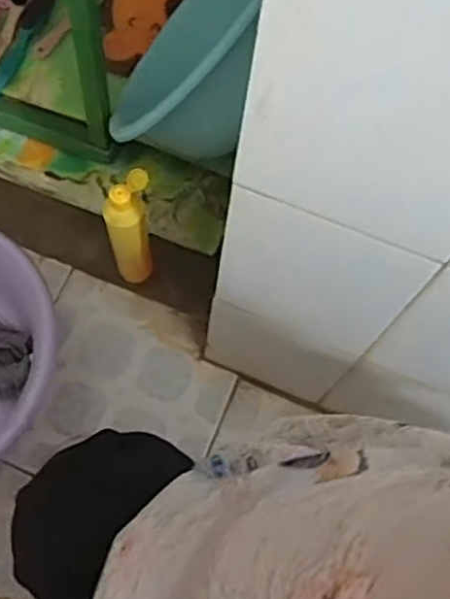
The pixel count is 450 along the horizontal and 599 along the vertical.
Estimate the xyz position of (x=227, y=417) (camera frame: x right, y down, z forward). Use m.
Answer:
(0.003, 0.167, 0.948)

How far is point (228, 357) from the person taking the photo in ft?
2.991

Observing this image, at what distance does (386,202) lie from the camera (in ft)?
1.571

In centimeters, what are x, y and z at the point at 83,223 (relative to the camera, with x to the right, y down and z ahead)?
(-22.7, -12.2, 104.6)

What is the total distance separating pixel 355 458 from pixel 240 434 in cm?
65.1

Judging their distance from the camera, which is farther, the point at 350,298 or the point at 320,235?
the point at 350,298

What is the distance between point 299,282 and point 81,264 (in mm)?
541

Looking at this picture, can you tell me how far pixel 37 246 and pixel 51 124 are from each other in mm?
199

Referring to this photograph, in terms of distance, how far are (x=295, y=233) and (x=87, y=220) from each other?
1.870 feet

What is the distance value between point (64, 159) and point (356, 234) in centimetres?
66.8

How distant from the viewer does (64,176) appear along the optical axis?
1.043m

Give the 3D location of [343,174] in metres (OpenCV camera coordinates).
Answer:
(0.085, -0.090, 0.475)

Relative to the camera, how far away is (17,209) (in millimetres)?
1060

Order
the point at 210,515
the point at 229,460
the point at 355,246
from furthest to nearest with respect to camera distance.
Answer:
the point at 355,246
the point at 229,460
the point at 210,515

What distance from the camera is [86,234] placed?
3.453 ft

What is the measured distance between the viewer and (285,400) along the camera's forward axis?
3.045 ft

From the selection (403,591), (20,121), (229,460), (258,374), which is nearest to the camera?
(403,591)

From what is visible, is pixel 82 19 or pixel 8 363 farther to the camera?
pixel 8 363

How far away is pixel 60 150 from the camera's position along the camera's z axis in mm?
1053

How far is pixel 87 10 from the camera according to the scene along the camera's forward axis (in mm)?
780

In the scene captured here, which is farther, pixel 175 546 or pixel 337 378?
pixel 337 378

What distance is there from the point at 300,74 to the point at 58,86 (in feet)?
2.478

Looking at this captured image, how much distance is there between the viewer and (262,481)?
1.044ft
